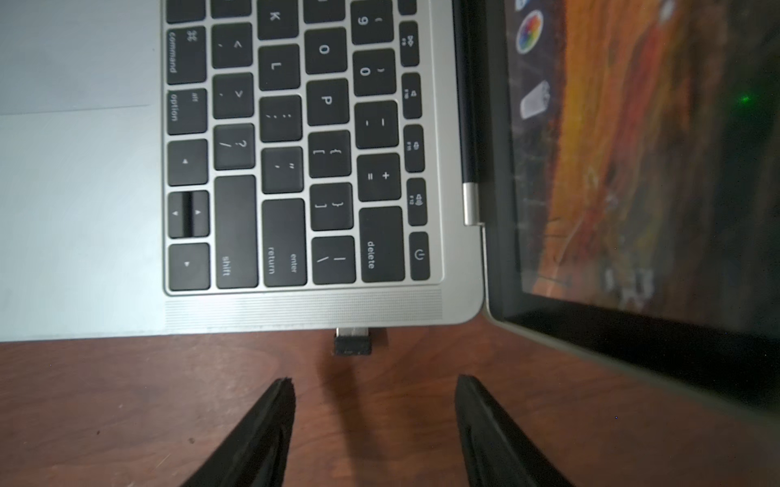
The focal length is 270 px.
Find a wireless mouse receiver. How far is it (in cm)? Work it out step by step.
Position in the image: (354, 343)
Endpoints: (334, 342), (371, 342)
Apparent size = 371 - 334 = 37 px
True size: about 1.5 cm
Depth = focal length * true size / apparent size = 270 * 1.5 / 37 = 10.9 cm
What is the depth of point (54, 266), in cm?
11.0
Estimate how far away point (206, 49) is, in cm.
10.8
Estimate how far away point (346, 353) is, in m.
0.107
